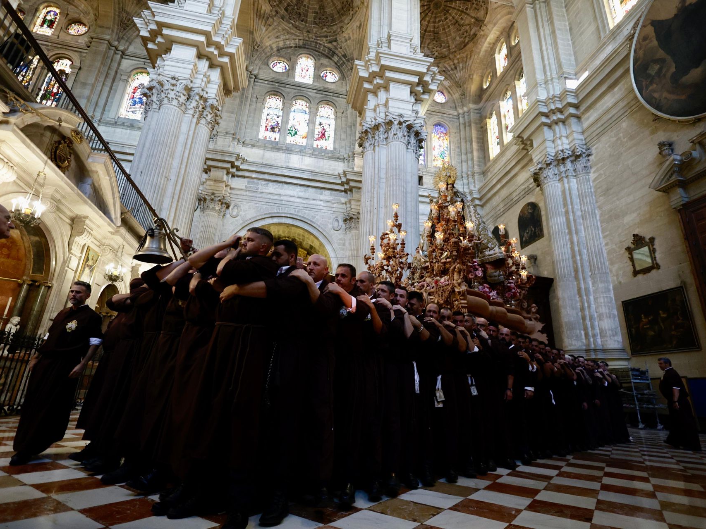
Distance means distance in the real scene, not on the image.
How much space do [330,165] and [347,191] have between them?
1550 mm

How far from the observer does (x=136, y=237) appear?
8.84 m

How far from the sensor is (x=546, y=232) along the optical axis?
14.2 m

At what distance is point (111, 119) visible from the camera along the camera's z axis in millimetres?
15301

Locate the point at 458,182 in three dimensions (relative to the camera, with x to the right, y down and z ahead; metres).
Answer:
(5.64, -4.41, 19.62)

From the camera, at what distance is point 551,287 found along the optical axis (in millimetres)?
13350

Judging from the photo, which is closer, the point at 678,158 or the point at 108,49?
the point at 678,158

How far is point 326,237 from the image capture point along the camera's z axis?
1588 cm

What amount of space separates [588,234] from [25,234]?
15035mm

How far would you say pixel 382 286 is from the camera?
131 inches

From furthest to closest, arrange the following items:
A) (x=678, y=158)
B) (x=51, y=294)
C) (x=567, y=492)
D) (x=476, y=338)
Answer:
(x=678, y=158) → (x=51, y=294) → (x=476, y=338) → (x=567, y=492)

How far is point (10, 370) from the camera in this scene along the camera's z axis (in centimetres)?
545

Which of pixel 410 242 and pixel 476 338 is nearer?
pixel 476 338

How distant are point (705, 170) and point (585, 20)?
29.9ft

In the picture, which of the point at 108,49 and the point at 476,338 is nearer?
the point at 476,338

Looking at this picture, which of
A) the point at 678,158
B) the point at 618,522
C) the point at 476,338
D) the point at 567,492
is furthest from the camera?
the point at 678,158

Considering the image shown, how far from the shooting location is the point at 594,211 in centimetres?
1247

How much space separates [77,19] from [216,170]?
10382 millimetres

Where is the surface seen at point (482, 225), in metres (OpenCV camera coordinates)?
(3.98, -1.20, 11.25)

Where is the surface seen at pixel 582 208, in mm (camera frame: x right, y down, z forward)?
(7941, -1924, 12699)

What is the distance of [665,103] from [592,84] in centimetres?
357

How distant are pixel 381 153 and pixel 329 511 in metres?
9.86

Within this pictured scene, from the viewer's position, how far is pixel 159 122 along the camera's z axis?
354 inches
